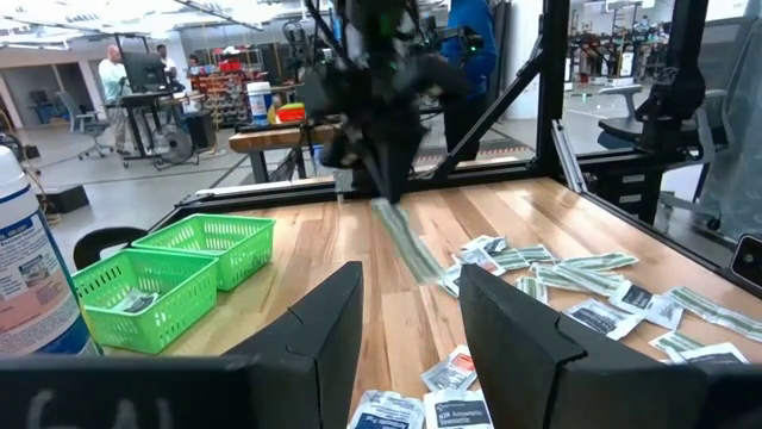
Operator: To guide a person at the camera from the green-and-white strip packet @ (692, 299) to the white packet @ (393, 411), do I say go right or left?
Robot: left
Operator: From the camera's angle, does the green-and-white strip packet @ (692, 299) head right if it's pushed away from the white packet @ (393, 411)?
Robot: yes
